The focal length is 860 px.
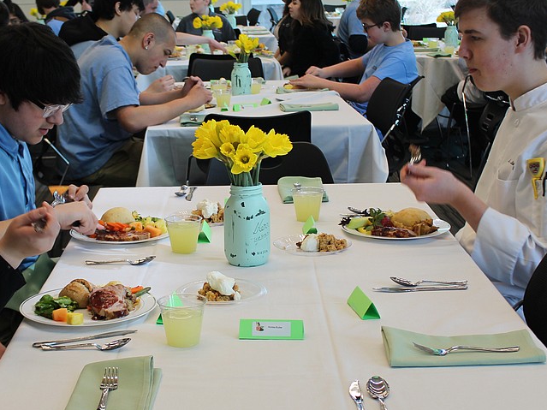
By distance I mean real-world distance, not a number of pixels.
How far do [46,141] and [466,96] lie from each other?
288 cm

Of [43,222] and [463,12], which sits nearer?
[43,222]

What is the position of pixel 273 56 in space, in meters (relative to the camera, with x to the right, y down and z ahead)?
(0.00, -1.33, 7.74)

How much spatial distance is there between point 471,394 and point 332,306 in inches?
17.2

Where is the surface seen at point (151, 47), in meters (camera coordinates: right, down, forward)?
(-0.60, -0.78, 4.22)

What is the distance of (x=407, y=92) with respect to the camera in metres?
4.63

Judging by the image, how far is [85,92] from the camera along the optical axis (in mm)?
3815

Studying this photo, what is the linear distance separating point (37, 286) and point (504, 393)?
1.23 m

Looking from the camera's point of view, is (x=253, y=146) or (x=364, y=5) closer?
(x=253, y=146)

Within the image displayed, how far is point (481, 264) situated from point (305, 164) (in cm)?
112

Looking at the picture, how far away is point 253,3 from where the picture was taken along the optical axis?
15.1m

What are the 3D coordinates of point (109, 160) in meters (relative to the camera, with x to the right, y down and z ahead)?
(-0.76, -0.21, 3.95)

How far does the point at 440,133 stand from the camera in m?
7.25

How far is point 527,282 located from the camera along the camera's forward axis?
7.03 ft

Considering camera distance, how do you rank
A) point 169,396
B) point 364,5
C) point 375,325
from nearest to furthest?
point 169,396 → point 375,325 → point 364,5

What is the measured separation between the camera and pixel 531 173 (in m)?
2.24

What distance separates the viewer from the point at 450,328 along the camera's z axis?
5.37 ft

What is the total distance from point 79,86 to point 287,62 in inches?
187

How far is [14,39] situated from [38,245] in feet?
2.53

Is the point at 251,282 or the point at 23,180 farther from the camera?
the point at 23,180

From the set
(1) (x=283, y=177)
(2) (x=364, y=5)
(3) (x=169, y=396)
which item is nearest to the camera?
(3) (x=169, y=396)

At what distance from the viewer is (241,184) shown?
1.97 m

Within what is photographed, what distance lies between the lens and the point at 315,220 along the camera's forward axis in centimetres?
241
